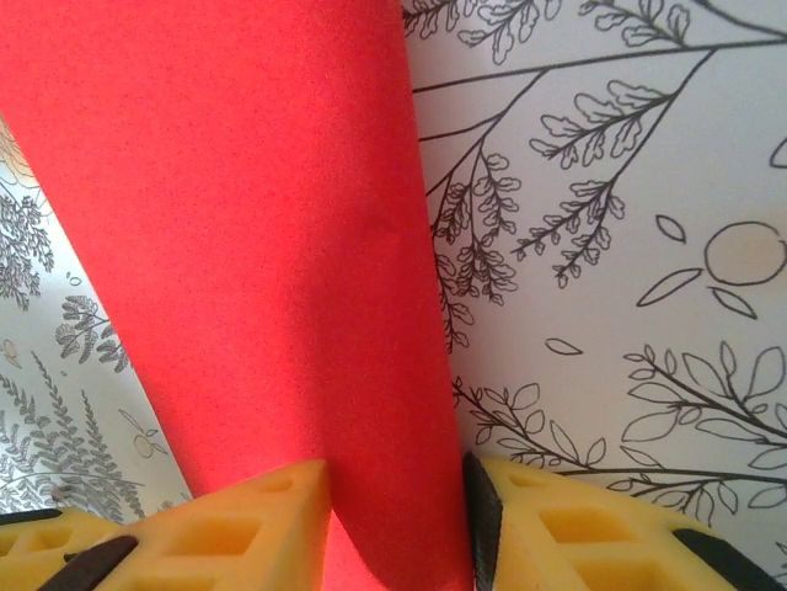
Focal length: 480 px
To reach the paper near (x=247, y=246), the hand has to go left.
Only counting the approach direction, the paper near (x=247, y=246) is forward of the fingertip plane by 1.9 cm.
